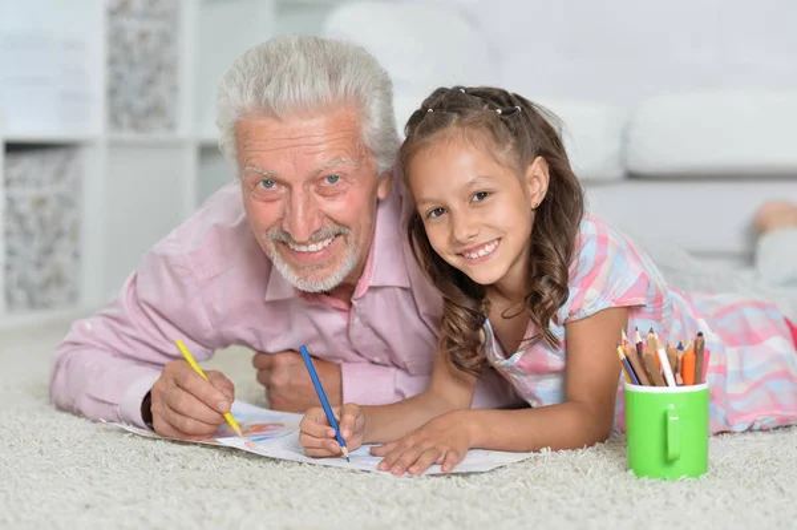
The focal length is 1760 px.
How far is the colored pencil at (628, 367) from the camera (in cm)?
183.2
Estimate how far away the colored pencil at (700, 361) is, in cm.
182.6
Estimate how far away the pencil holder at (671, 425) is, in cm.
181.9
